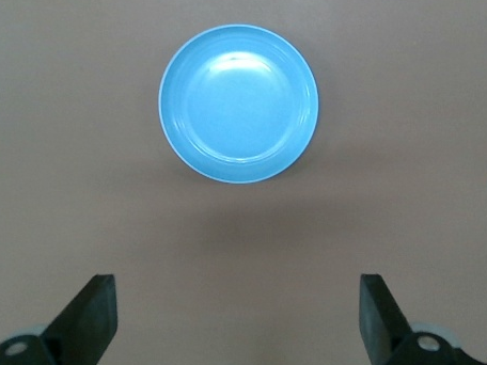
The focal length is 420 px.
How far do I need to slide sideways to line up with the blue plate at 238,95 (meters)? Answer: 0.024 meters left
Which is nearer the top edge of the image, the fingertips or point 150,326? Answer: the fingertips
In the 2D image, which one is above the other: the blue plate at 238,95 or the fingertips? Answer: the blue plate at 238,95
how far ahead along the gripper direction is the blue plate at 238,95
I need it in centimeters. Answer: 37.4 centimeters
